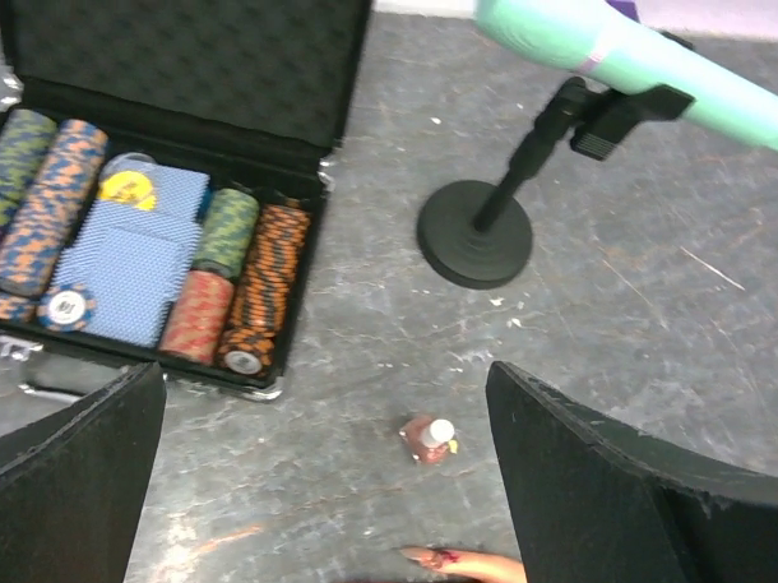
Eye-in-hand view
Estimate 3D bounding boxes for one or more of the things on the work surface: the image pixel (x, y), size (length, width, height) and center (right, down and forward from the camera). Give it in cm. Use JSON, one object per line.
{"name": "small brown bottle", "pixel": [427, 438], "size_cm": [3.5, 2.5, 6.5], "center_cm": [2.9, 11.1, 41.5]}

